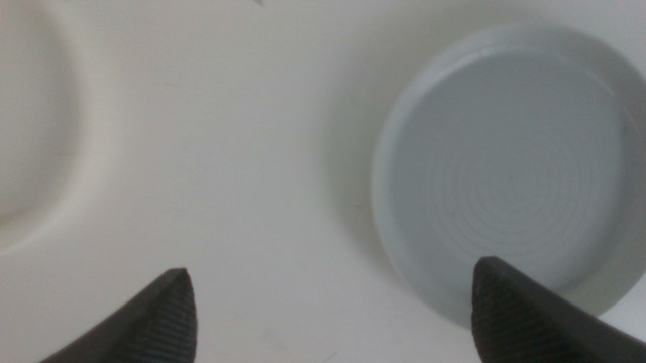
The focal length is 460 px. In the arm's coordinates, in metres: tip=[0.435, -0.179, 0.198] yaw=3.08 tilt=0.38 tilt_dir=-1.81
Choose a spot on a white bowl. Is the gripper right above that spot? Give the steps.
White bowl: at (31, 130)
Where the gripper would land: (315, 227)
Offset right in the picture ~ -0.164 m
Offset up in the picture ~ 0.065 m
Picture right, in the arm's axes = (cos(yaw), sin(yaw)) = (cos(3.08), sin(3.08)) = (-0.998, 0.062)
Picture up, in the arm's axes = (-sin(yaw), cos(yaw)) = (-0.062, -0.998)
Move = offset right * picture right + offset up * picture up = -0.164 * (-0.998, 0.062) + 0.065 * (-0.062, -0.998) = (0.160, -0.075) m
Goal = tip + move = (0.435, -0.179) + (0.160, -0.075) = (0.595, -0.254) m
Distance to move = sqrt(0.160**2 + (-0.075)**2) = 0.177 m
Lined up (within 0.02 m)? 0.177 >= 0.02, so no
